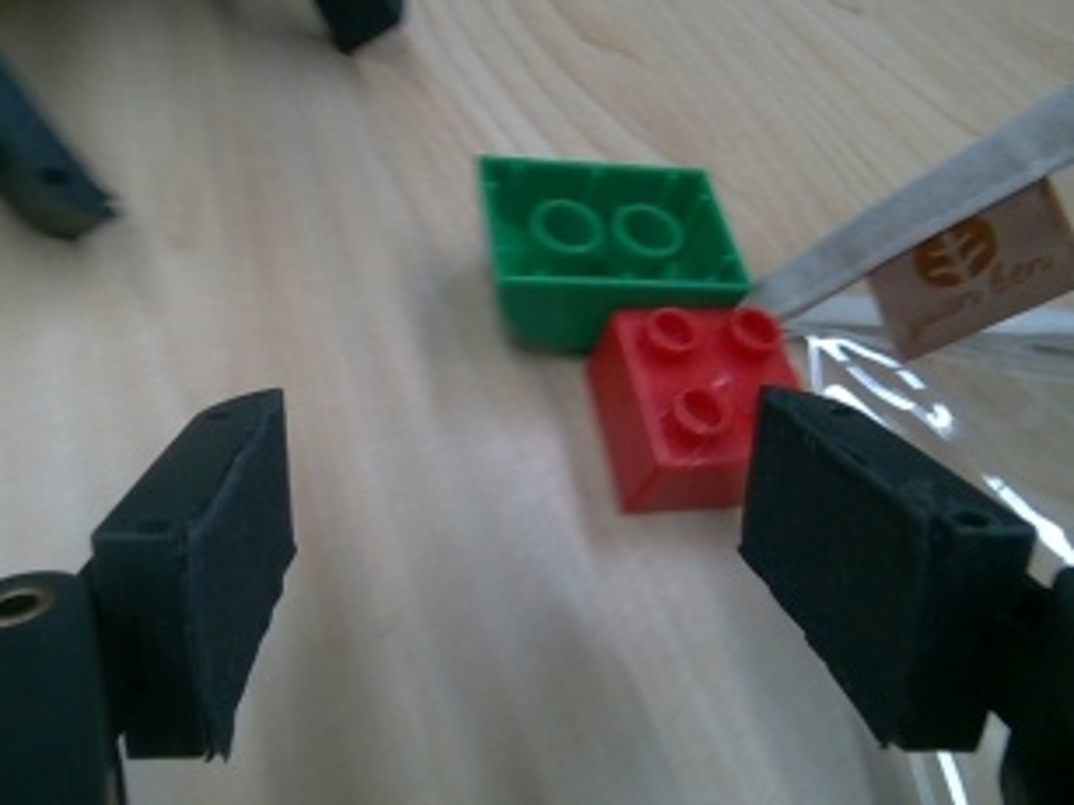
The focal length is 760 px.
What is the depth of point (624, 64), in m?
0.211
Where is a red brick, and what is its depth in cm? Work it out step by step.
Pixel: (683, 400)
Opposite edges: (694, 309), (694, 509)
Apparent size = 509 − 309 = 200 px
Physical size ≈ 3.5 cm
Depth = focal length × physical size / apparent size = 760 × 3.5 / 200 = 13.3 cm
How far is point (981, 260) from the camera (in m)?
0.123
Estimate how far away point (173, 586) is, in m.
0.061
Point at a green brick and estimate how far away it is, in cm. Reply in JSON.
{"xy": [606, 264], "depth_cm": 14.2}
